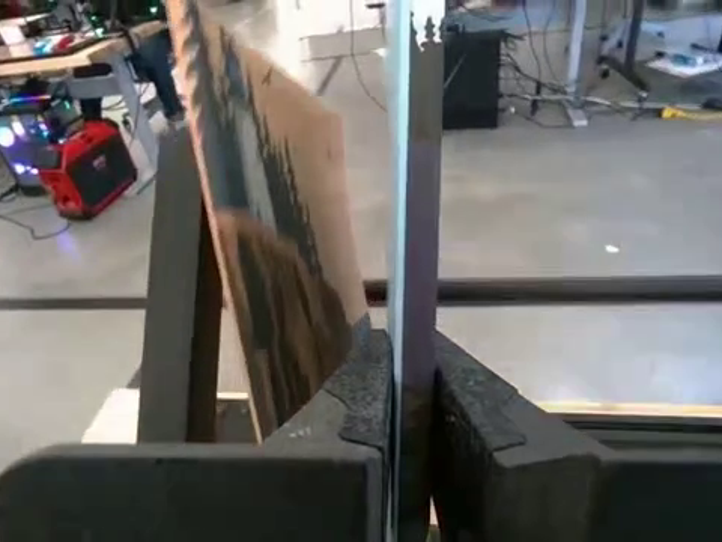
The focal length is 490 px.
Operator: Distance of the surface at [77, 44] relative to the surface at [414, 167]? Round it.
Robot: 303cm
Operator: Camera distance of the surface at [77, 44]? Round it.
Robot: That's 247cm.
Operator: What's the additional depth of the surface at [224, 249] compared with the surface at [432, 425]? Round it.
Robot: About 3cm.
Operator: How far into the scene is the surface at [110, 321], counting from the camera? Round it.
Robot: Estimated at 194cm.
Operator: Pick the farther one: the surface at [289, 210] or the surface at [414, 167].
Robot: The surface at [289, 210] is further away.
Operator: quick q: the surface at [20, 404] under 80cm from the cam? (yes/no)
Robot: No.
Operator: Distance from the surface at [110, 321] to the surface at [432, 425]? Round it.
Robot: I'd say 212cm.
